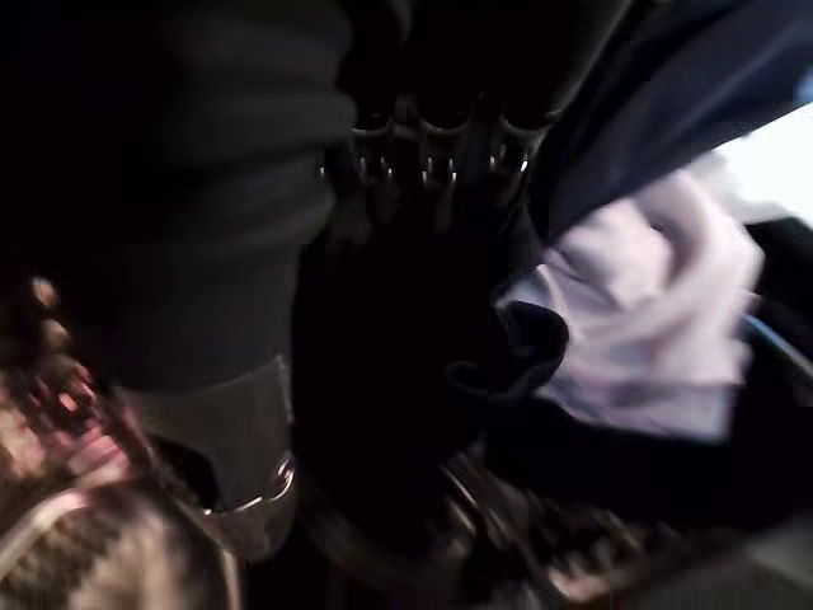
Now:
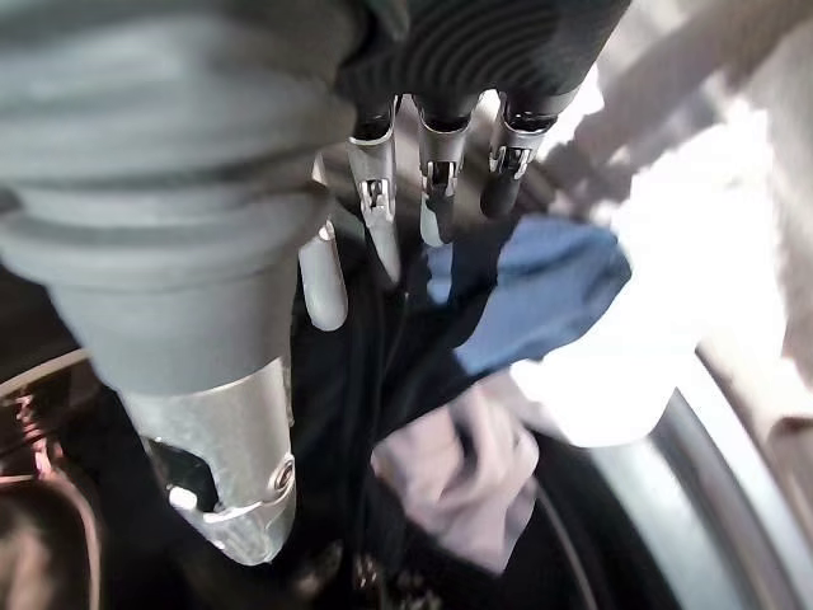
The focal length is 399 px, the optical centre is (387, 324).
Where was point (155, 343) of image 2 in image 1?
moved
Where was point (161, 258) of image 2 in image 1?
moved
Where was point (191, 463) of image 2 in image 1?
on the gripper
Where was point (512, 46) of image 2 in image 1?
on the gripper
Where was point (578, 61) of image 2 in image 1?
on the gripper
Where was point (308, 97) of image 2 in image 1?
on the gripper
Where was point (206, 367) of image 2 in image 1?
moved
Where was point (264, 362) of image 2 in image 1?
on the gripper
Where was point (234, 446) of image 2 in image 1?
on the gripper
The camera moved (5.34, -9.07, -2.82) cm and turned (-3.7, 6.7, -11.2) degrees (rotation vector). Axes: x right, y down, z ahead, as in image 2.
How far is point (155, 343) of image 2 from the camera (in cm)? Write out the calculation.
Match in image 1: it moved, so can't triangulate
Depth ~ 5.6 cm
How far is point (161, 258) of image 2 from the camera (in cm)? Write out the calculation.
Match in image 1: it moved, so can't triangulate
Depth ~ 4.6 cm
